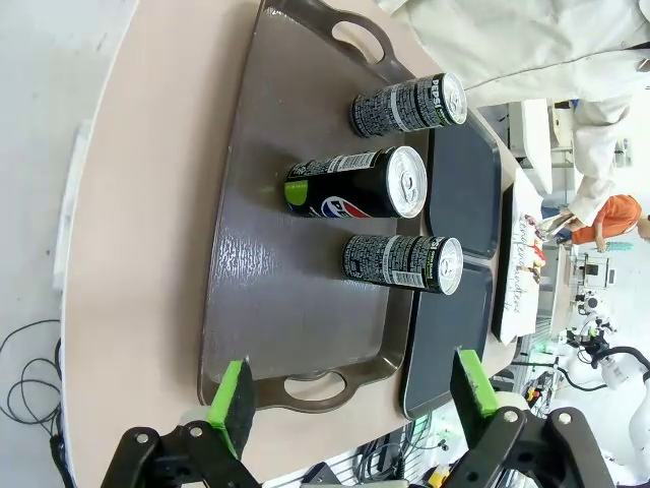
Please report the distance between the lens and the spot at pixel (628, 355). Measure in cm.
Roughly 96.9 centimetres
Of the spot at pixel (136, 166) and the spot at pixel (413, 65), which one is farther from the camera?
The spot at pixel (413, 65)
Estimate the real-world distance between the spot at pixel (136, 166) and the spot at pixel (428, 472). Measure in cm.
Roughly 122.4 centimetres
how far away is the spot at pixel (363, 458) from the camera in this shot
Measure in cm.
Roughly 73.1 centimetres
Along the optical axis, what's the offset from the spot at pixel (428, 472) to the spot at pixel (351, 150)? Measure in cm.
Roughly -68.3 centimetres
